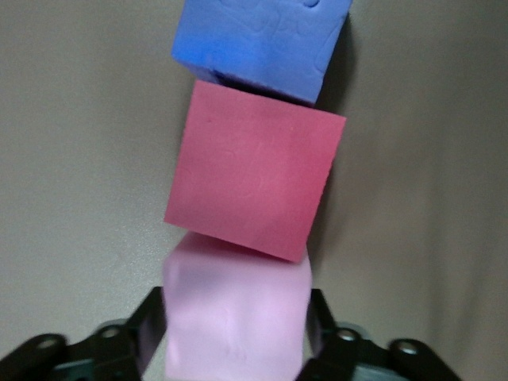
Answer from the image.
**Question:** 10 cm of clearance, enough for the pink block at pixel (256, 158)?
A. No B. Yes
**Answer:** B

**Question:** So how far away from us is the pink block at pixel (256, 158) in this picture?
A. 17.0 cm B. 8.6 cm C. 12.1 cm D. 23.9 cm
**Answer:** C

